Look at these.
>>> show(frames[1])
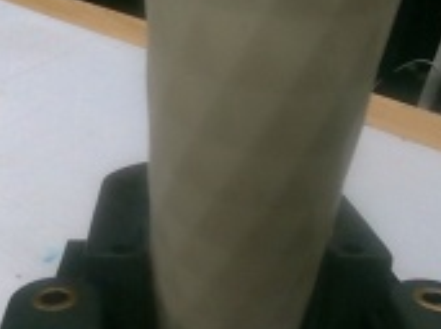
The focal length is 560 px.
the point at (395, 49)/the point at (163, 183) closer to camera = the point at (163, 183)
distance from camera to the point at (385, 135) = 47.3 cm
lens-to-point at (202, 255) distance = 6.9 cm
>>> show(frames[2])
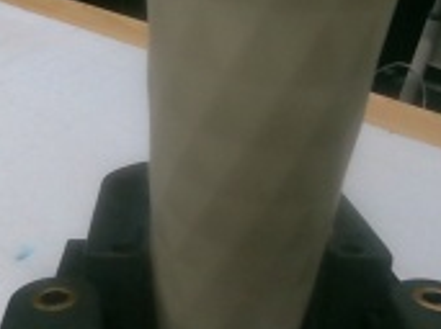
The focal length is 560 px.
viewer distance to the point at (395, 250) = 33.9 cm
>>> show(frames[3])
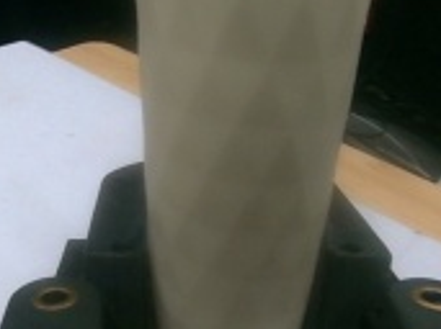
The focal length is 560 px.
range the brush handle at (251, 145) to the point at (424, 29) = 190.6 cm
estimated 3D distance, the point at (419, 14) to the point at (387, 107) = 31.6 cm
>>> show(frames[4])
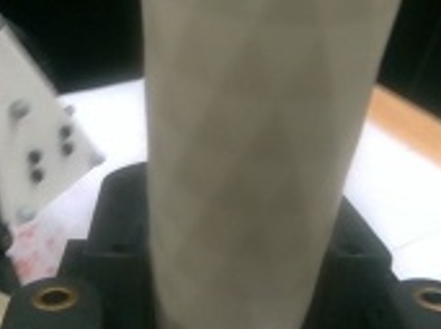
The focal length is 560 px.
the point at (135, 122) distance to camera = 46.3 cm
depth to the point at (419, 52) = 145.0 cm
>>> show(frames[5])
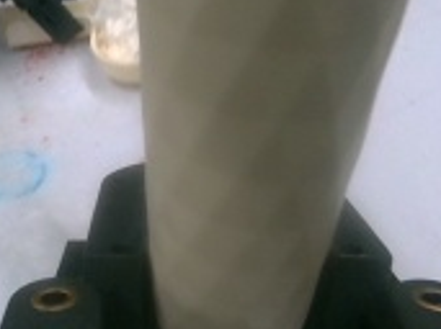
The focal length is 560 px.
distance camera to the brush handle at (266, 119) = 5.5 cm
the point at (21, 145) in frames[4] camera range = 17.5 cm
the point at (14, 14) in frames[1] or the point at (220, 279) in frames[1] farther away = the point at (14, 14) in frames[1]
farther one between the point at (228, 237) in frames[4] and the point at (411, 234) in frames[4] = the point at (411, 234) in frames[4]
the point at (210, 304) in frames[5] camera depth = 7.2 cm
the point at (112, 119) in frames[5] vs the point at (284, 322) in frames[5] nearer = the point at (284, 322) in frames[5]
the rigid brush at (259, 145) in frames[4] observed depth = 5.7 cm
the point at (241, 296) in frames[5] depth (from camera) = 7.0 cm
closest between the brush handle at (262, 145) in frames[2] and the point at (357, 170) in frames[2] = the brush handle at (262, 145) in frames[2]
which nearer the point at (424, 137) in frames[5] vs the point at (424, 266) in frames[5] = the point at (424, 266) in frames[5]
